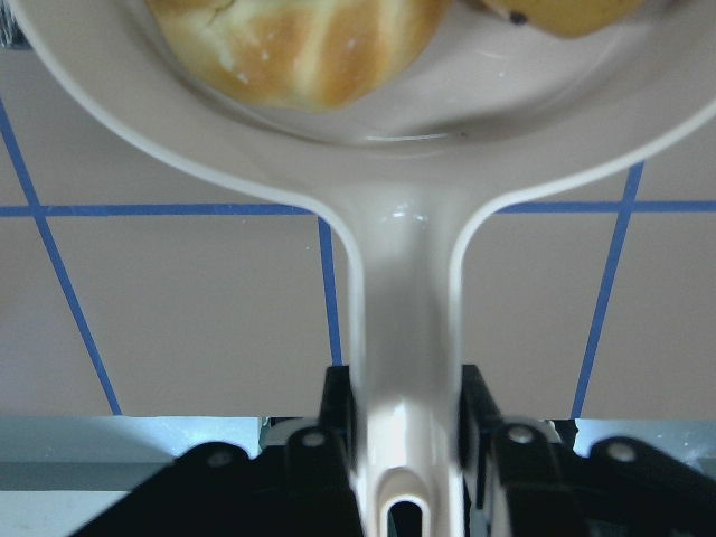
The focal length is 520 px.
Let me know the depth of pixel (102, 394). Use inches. 21.2 inches
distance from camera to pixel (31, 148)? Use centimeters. 40.6 centimeters
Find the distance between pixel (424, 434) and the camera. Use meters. 0.149 meters
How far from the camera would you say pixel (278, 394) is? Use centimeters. 53.4 centimeters
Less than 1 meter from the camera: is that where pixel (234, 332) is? yes
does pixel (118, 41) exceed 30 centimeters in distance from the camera no
